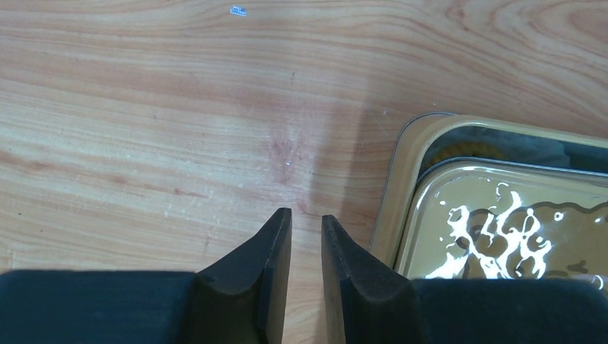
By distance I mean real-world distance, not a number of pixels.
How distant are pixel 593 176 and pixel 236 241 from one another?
6.89 inches

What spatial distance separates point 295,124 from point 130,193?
0.11 metres

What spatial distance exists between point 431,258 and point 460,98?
8.6 cm

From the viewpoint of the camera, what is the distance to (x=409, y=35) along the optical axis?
0.17m

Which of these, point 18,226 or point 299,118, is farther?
point 18,226

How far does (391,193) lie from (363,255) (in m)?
0.08

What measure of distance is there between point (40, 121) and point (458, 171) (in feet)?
0.78

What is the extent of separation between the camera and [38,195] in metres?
0.22

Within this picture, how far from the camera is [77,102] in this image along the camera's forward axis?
20.1cm

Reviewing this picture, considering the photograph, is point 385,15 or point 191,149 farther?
point 191,149

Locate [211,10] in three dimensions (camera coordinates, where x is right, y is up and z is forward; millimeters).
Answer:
(-49, 86, 181)

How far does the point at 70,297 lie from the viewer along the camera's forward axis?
32 millimetres

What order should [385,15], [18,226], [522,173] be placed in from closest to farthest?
[522,173] < [385,15] < [18,226]

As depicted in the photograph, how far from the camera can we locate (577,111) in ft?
0.54

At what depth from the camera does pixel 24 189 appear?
0.715ft

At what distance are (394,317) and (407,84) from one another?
15.5 centimetres

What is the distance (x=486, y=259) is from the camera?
0.14m

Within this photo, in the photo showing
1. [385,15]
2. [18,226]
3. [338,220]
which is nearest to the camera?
[385,15]

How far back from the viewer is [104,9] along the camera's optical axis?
0.618ft

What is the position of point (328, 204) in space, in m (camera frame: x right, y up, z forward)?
(0.014, -0.019, 0.192)

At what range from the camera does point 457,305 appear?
0.104ft

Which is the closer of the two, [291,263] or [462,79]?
[462,79]

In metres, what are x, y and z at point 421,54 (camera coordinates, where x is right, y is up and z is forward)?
(0.059, 0.059, 0.171)
